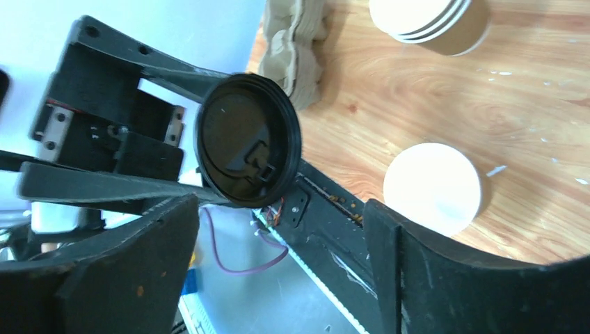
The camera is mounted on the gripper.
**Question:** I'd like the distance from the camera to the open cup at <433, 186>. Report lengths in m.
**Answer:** 0.273

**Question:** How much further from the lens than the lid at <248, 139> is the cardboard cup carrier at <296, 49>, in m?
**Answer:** 0.240

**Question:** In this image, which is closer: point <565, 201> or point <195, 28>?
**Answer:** point <565, 201>

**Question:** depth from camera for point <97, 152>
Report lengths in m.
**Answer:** 0.217

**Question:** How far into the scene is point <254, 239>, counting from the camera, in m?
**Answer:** 0.629

